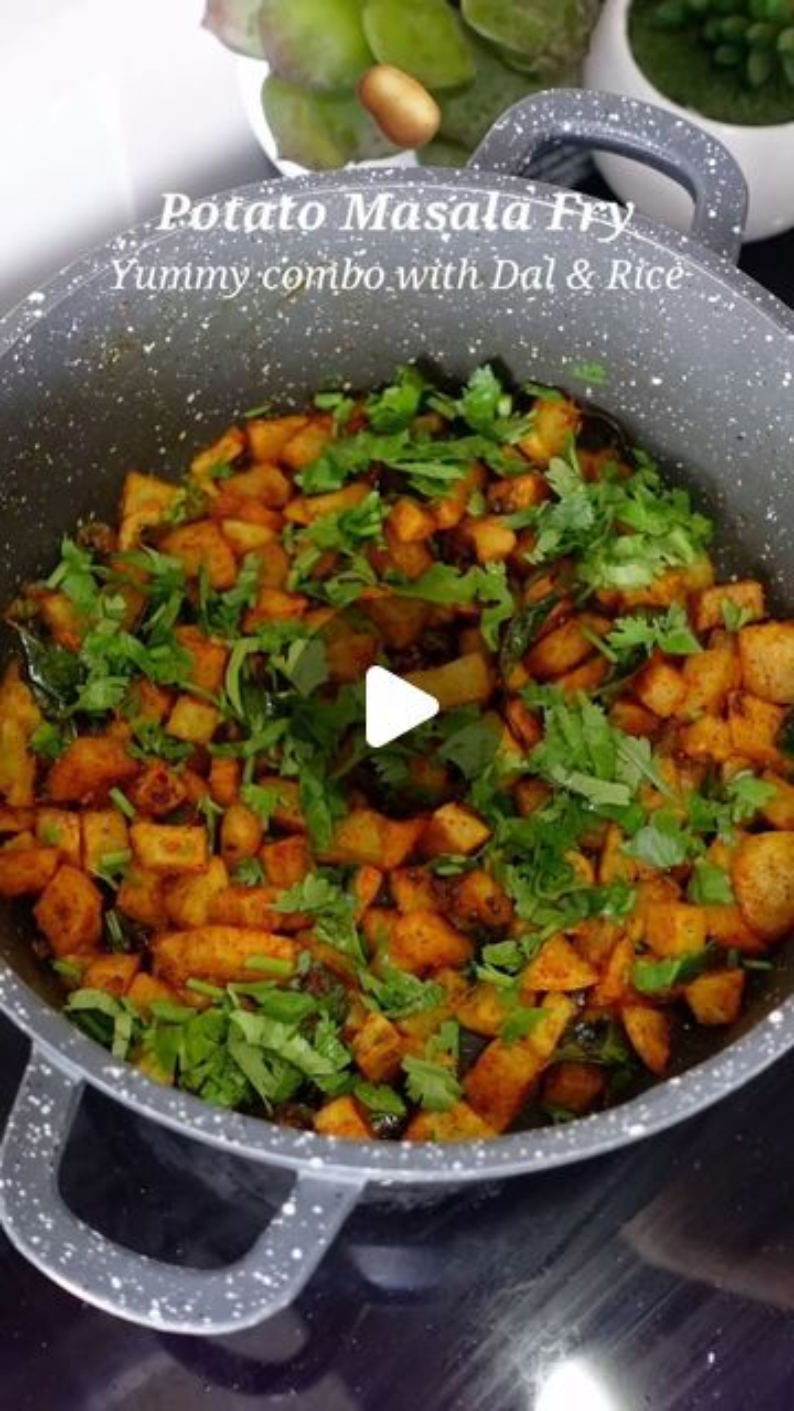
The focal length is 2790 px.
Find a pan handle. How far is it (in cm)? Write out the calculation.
Position in the image: (634, 142)
Edge pixels: (503, 113), (746, 192)
Apparent span = √((746 - 503)² + (192 - 113)²) = 256 px
Real span ≈ 9.5 cm
Depth = focal length × real span / apparent span = 2790 × 9.5 / 256 = 103.5 cm
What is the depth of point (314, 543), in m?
1.084
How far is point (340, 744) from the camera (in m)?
1.021
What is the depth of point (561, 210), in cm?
103.7
